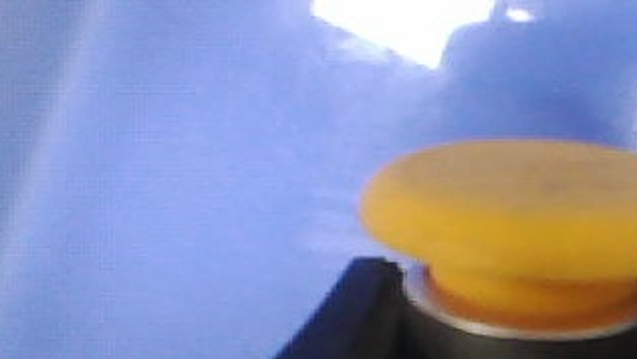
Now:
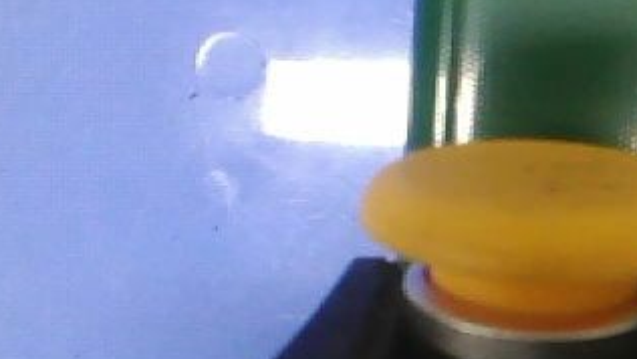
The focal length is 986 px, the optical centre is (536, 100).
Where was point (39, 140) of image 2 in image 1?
[437, 96]
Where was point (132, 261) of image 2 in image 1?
hidden
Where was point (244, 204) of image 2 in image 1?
out of view
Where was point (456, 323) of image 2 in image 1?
moved
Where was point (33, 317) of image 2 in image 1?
hidden
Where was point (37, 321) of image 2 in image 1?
hidden
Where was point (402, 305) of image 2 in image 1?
on the gripper
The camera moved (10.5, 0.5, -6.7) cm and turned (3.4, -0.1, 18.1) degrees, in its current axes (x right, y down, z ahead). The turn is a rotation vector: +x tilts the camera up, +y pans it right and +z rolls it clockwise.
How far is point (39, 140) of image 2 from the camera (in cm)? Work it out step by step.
Same point in image 1: (437, 96)
Lens distortion: small
Corrected for the turn = (437, 96) rotated by (-3.4, 0.1, -18.1) degrees = (451, 184)
Shift in x = 451 - 39 = 412 px
Pixels from centre = 451 - 536 = -85 px
Depth = (focal length * move right - pixels from centre * move ahead) / shift = (986 * 10.5 - (-85) * (-6.7)) / 412 = (10353 - 569.5) / 412 = 9783.5 / 412 = 23.7 cm
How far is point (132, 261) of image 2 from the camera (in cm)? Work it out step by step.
Same point in image 1: hidden, so can't triangulate
Depth ~ 23.7 cm
